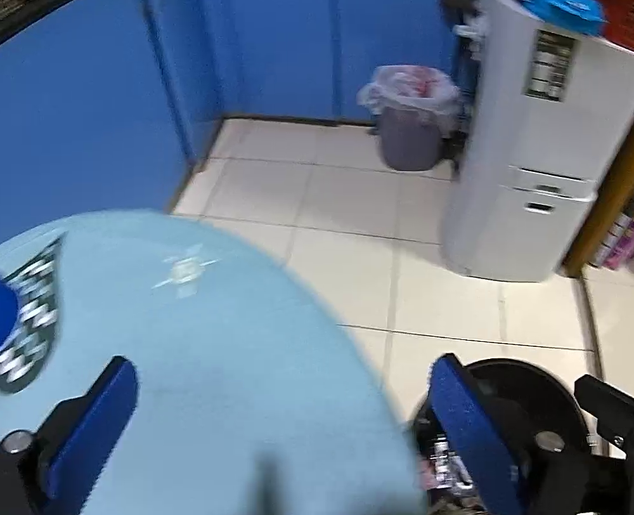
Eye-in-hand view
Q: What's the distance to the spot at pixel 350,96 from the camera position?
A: 135.8 centimetres
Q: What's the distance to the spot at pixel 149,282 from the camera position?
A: 29.5 centimetres
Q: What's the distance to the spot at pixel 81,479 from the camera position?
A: 6.6 centimetres
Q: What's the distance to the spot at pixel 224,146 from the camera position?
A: 142.9 centimetres
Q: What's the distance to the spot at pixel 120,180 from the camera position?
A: 90.2 centimetres
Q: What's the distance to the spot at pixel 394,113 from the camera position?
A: 115.3 centimetres
